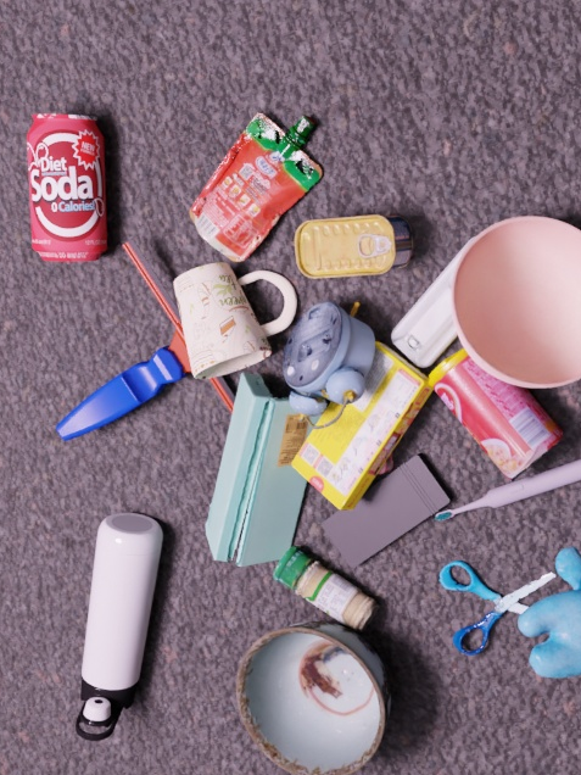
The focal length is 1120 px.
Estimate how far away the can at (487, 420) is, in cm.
102.4
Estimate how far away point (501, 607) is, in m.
1.089
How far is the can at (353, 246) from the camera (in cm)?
104.5
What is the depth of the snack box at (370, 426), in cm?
107.9
